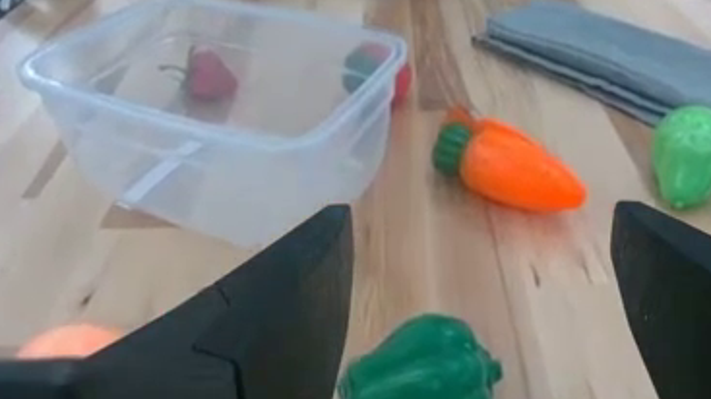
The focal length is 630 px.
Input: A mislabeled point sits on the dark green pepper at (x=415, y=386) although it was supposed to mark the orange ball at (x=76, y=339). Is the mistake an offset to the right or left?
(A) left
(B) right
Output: (B)
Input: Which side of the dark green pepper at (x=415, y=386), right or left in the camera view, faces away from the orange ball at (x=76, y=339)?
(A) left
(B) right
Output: (B)
